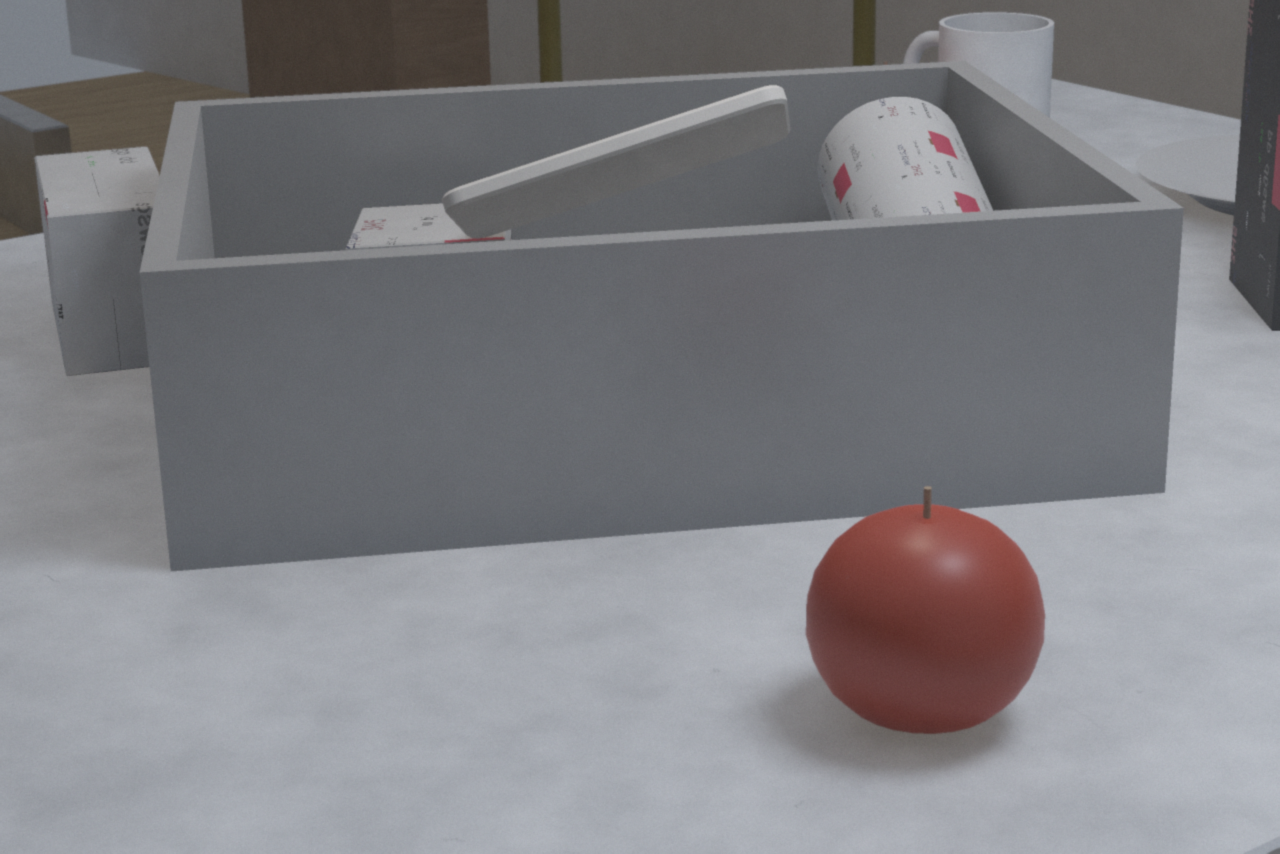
Operator: which is nearer, the phone at [620, 163] or pixel [326, 175]
Robot: the phone at [620, 163]
Operator: From where the camera sits, does the box at [97, 253] lie nearer than pixel [1222, 787]? Answer yes or no.
Robot: no
Operator: depth check: pixel [654, 53] vs pixel [408, 82], which is farther
Robot: pixel [654, 53]
Operator: Do you think pixel [1256, 67] or pixel [87, 850] is closer to the camera?
Robot: pixel [87, 850]
Operator: So how far away from us is pixel [999, 4] in this picture, in centimetres?
Robot: approx. 375.3 cm
Operator: What is the distance between pixel [654, 53] and the box at [97, 253], measured point to point, in centimetres?
Robot: approx. 336.6 cm
